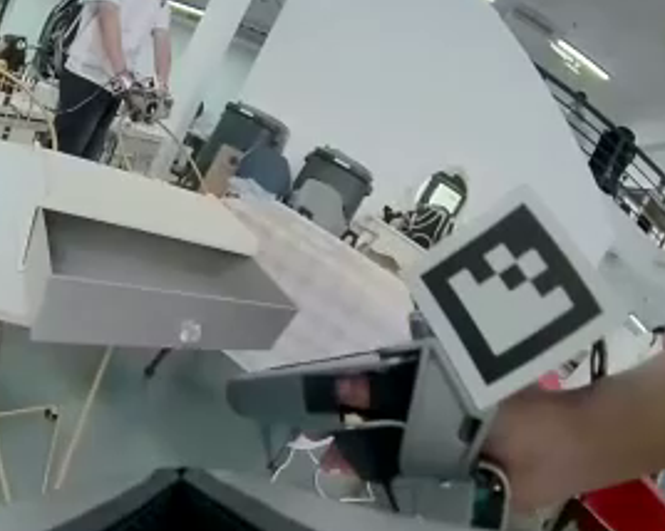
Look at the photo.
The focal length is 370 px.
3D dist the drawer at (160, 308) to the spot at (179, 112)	3.17 meters
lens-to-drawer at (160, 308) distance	0.25 meters
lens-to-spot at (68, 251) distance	0.28 meters
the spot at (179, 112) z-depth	2.89 meters
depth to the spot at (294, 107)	3.66 meters
